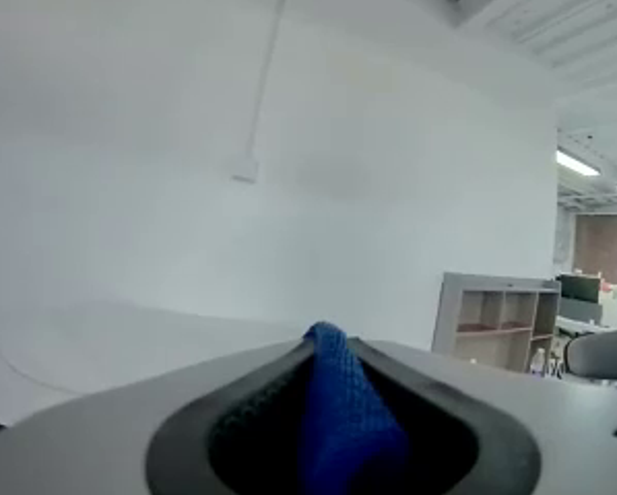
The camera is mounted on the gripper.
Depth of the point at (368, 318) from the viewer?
Approximately 4.5 feet.
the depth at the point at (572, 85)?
Roughly 6.1 feet.
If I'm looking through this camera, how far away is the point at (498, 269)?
The point at (498, 269) sits about 5.3 feet away.
